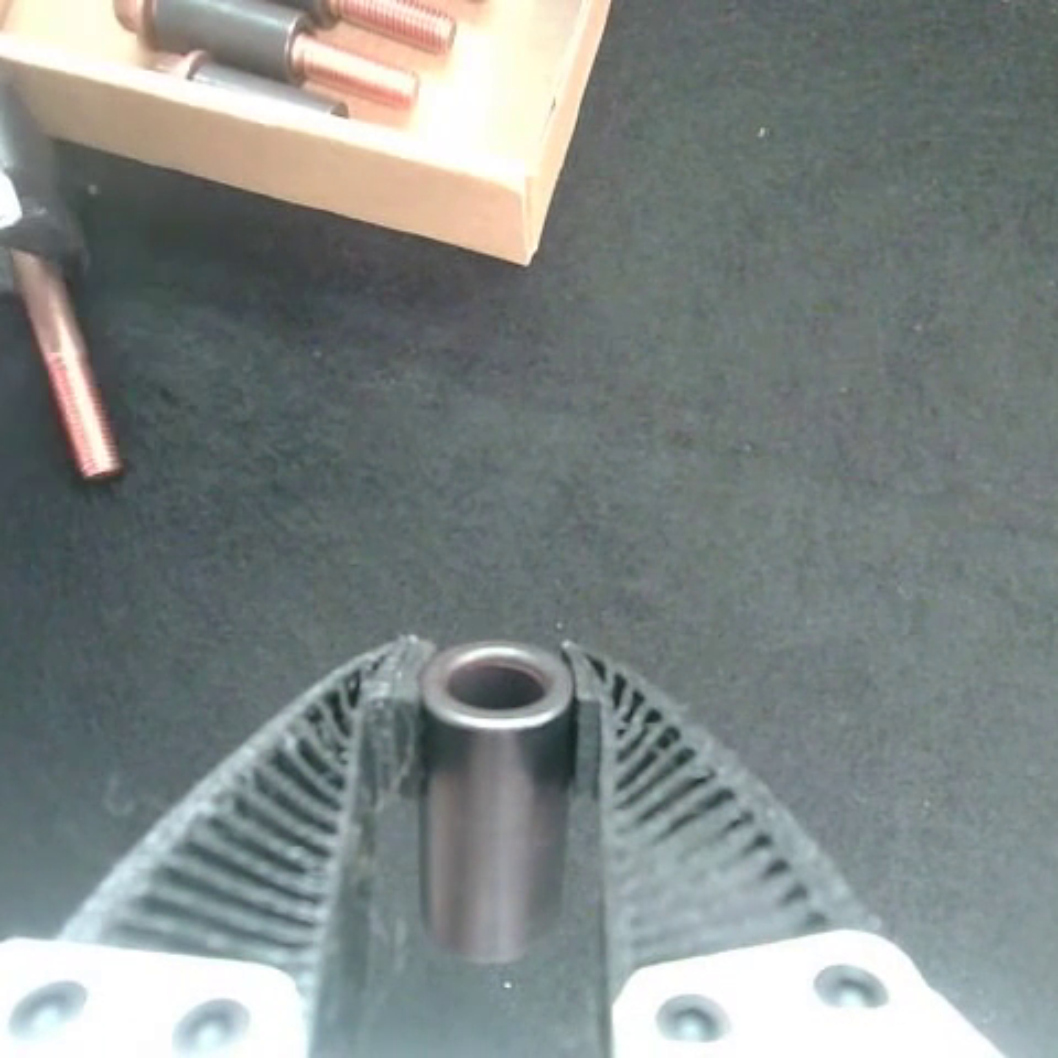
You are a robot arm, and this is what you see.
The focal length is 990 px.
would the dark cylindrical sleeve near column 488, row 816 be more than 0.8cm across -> Yes.
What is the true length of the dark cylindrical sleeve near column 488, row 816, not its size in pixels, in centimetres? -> 4.2cm.
